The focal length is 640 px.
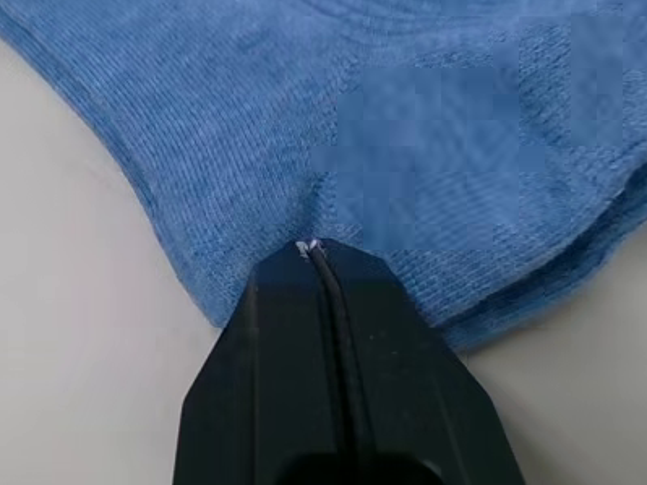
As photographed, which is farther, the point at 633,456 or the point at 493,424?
the point at 633,456

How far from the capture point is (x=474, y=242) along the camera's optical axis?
94 mm

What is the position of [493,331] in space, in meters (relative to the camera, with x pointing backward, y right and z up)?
(-0.099, 0.025, -0.013)

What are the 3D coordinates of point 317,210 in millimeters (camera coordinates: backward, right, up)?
(-105, -1, 5)

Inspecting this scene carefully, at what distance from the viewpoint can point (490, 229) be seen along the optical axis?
9.4 centimetres

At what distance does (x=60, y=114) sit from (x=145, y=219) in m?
0.034

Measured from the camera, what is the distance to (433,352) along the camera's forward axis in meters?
0.071

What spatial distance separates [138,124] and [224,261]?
0.111 feet

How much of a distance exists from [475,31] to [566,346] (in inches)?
2.09

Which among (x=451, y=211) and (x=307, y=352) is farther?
(x=451, y=211)

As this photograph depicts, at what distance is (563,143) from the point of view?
9.6cm

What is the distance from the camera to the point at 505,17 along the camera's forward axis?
0.111 meters

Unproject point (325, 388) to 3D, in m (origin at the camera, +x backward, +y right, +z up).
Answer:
(-0.065, 0.000, -0.014)

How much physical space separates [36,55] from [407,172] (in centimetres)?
8.6

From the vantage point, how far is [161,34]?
0.124m

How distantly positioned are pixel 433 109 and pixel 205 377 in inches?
2.41

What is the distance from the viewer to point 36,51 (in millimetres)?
132

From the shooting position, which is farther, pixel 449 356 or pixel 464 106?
pixel 464 106

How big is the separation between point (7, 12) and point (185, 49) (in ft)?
0.162

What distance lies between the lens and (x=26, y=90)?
0.132 meters

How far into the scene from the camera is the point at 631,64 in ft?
0.303
